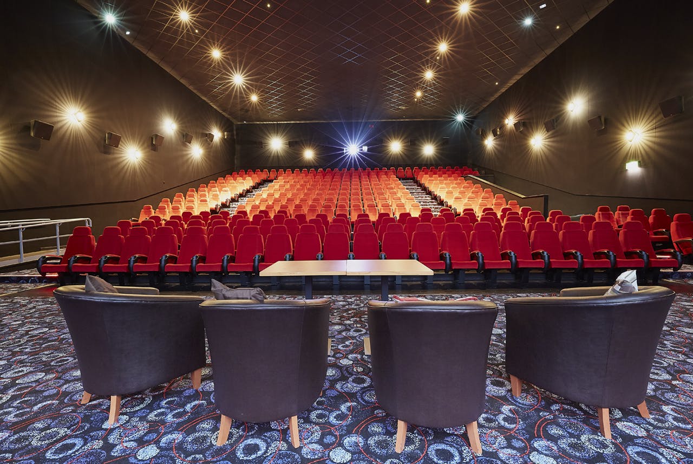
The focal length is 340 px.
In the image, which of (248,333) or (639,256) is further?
(639,256)

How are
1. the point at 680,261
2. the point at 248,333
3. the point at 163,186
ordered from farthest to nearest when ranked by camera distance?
the point at 163,186 > the point at 680,261 > the point at 248,333

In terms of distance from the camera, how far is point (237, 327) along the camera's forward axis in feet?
4.31

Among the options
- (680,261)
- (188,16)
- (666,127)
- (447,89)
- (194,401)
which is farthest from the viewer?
(447,89)

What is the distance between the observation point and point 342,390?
1.87 metres

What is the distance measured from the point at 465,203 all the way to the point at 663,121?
3.45 m

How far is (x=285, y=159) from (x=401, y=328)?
46.0 ft

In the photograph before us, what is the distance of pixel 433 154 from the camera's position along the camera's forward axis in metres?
14.5

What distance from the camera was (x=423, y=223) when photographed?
4375mm

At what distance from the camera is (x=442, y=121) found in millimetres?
14398

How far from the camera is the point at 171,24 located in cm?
685

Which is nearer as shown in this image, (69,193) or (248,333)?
(248,333)

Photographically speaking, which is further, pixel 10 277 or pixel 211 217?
pixel 211 217

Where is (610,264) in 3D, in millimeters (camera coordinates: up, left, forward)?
(-371, -3036, 3857)

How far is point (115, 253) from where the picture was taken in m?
4.32

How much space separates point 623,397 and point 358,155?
13.9 metres

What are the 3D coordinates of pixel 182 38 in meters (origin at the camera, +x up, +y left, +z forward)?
(4.26, 3.62, 7.40)

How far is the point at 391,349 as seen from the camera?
135cm

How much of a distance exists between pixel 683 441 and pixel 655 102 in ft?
21.3

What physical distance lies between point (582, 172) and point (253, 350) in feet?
27.9

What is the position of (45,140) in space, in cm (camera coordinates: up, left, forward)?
(155, 512, 571)

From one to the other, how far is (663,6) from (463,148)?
355 inches

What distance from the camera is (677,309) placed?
10.0 feet
